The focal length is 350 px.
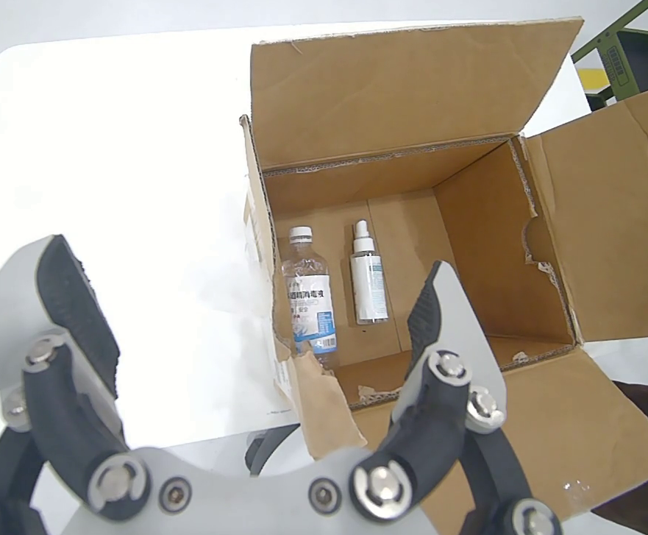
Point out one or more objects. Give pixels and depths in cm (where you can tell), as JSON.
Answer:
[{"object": "clear plastic bottle", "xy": [311, 298]}, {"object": "thin white spray bottle", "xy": [367, 276], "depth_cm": 47.9}]

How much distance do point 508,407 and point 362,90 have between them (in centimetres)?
30.5

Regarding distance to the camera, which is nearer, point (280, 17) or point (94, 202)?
point (94, 202)

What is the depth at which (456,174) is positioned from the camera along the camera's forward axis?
20.25 inches

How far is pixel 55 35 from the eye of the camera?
99.8 centimetres

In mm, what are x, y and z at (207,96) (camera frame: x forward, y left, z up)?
(492, 171, 257)

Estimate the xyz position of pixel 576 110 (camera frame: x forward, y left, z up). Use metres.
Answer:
(0.674, -0.446, 0.278)

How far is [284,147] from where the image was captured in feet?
1.058

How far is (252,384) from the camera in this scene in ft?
1.509

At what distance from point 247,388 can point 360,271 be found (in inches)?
8.42

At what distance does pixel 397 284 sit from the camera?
53.1 cm

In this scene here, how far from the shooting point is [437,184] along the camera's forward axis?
0.552 m

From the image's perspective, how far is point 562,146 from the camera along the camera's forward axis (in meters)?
0.400

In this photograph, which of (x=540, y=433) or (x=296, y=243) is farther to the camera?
(x=296, y=243)

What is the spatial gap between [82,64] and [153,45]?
0.367ft

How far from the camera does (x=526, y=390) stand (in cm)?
36.1

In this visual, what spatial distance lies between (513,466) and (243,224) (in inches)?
17.28

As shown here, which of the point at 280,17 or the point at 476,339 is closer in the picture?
the point at 476,339
